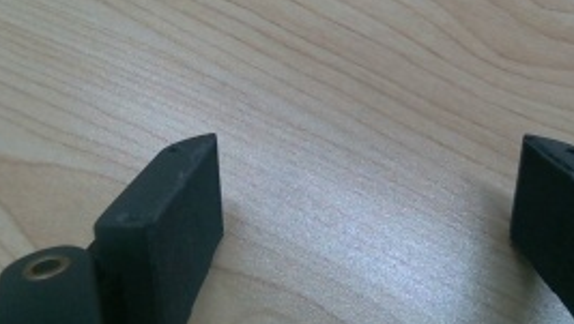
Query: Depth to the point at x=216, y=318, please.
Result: I'd say 0.10 meters.
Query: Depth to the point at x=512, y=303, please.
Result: I'd say 0.10 meters.
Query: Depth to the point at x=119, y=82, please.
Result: I'd say 0.13 meters.
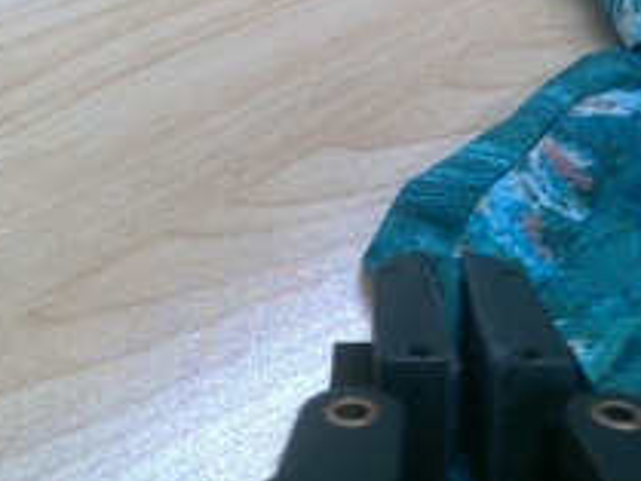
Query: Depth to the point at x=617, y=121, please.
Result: I'd say 0.11 meters.
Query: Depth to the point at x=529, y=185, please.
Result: I'd say 0.11 meters.
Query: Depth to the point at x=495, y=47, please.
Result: I'd say 0.15 meters.
